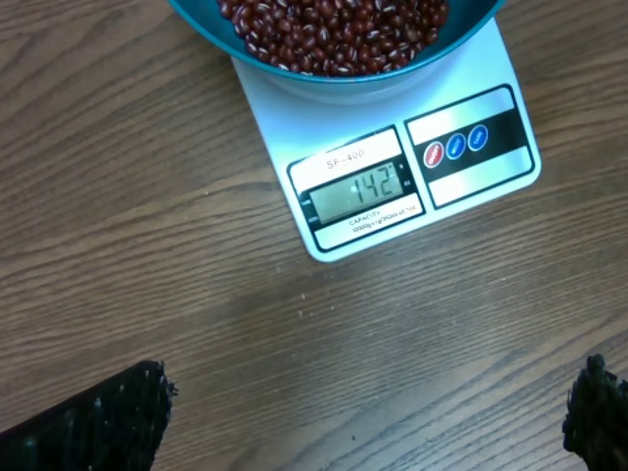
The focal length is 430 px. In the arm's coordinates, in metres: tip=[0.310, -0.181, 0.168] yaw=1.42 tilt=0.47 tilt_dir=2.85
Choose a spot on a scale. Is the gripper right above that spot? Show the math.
Scale: at (391, 162)
Going straight down, the gripper lands at: (354, 293)
Error right in the image ≈ 0.020 m
Error up in the image ≈ 0.079 m
Image right, in the arm's axes = (cos(yaw), sin(yaw)) = (cos(1.42), sin(1.42)) = (0.150, 0.989)
Image up, in the arm's axes = (-sin(yaw), cos(yaw)) = (-0.989, 0.150)
Move = error right * image right + error up * image up = 0.020 * (0.150, 0.989) + 0.079 * (-0.989, 0.150) = (-0.075, 0.032) m
New position = tip + move = (0.310, -0.181) + (-0.075, 0.032) = (0.235, -0.149) m
Length of the move = sqrt((-0.075)^2 + 0.032^2) = 0.082 m
Lined up (within 0.02 m)? 0.082 >= 0.02, so no
